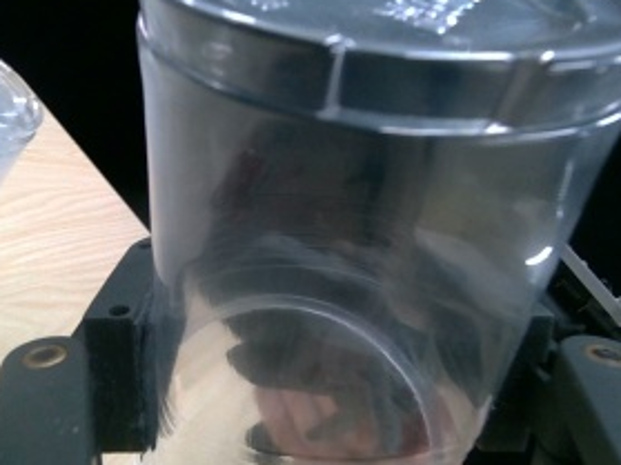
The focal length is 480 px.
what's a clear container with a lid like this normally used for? It's normally used for storing things while keeping the contents visible.
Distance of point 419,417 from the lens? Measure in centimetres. 7.2 centimetres.
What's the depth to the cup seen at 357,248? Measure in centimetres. 5.9 centimetres.
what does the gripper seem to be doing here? gripping or reaching around a clear container
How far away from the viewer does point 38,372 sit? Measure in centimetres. 6.0 centimetres.
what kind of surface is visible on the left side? light wood-grain tabletop
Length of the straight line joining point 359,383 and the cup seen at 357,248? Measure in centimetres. 2.1 centimetres.
